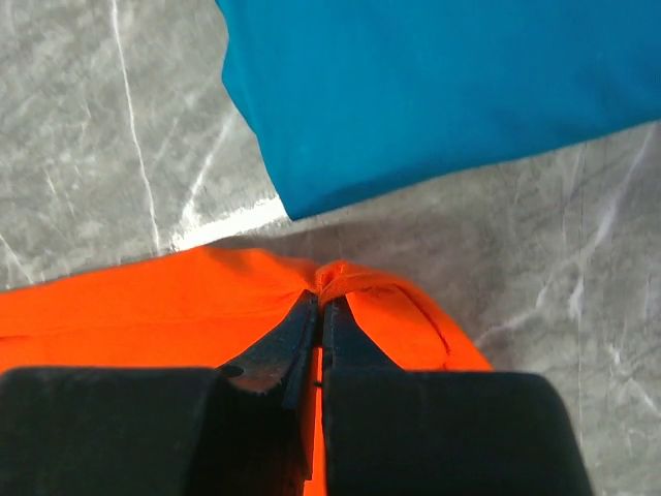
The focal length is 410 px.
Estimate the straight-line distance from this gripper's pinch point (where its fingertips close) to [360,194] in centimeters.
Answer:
6.3

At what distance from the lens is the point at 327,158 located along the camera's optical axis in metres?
0.182

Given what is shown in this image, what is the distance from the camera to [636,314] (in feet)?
0.634

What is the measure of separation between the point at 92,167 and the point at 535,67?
25.5cm

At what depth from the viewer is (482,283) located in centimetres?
20.9

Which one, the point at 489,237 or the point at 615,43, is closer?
the point at 615,43

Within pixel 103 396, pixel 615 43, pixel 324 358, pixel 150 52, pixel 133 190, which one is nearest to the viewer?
pixel 103 396

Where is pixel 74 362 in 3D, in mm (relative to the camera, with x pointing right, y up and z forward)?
(-201, -88, 306)

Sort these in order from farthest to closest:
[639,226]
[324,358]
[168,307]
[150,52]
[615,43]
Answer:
[168,307], [150,52], [639,226], [615,43], [324,358]

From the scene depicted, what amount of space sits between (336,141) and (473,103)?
2.32 inches

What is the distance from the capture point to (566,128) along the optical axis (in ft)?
0.539

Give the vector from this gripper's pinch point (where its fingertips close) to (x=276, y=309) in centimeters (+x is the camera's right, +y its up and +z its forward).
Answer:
(-3.5, -2.3, 11.4)

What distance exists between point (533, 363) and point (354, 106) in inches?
6.19

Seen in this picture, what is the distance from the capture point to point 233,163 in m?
0.231

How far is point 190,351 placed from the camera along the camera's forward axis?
28.3cm

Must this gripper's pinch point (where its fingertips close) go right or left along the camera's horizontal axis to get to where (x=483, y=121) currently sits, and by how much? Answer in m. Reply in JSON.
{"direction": "right", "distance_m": 0.065}

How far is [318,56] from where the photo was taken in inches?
6.61

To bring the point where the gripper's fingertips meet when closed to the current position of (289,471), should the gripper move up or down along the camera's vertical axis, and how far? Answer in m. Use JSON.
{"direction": "down", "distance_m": 0.021}

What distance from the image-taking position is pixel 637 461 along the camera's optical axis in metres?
0.206

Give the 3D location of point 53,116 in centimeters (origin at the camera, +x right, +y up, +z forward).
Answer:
(-18.2, 8.3, 25.6)

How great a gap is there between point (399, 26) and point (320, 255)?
4.72 inches

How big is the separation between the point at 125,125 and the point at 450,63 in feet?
0.632

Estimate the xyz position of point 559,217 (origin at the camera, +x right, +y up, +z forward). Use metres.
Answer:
(0.106, 0.014, 0.194)

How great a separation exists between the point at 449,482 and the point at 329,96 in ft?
0.540

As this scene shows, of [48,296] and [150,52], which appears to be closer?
[150,52]

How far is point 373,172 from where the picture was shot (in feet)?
0.598

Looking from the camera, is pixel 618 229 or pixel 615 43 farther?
pixel 618 229
